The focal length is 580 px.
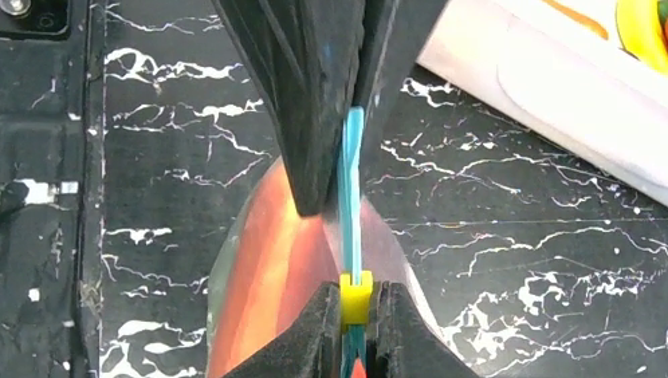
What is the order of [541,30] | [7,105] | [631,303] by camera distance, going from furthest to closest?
[631,303] → [7,105] → [541,30]

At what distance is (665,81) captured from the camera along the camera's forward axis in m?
0.369

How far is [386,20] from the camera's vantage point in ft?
0.429

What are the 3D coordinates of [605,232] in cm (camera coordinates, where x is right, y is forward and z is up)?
(24.0, 49.0, -3.8)

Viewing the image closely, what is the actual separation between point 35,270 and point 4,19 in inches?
7.29

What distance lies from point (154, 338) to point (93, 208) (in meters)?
0.100

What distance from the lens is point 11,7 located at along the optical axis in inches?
17.64

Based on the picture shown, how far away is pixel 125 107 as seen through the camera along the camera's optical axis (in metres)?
0.444

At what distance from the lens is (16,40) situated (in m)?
0.447

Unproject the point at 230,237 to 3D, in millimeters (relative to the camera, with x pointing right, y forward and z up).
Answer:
(-70, 407, -34)

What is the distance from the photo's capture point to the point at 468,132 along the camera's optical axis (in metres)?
0.497

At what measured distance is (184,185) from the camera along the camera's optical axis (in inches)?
17.00

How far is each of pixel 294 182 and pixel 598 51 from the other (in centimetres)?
29.4

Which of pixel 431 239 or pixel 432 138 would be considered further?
pixel 432 138

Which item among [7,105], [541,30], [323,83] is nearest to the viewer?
[323,83]

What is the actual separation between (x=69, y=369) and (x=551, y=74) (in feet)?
1.252

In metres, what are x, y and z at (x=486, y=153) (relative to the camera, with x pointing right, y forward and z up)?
(0.132, 0.493, 0.030)

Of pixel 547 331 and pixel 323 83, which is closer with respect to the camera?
pixel 323 83

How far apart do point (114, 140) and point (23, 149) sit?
0.058 m

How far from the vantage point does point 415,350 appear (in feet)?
0.324

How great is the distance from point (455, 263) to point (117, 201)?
0.252 m

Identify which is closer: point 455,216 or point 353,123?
point 353,123

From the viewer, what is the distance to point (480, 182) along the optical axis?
0.481 meters
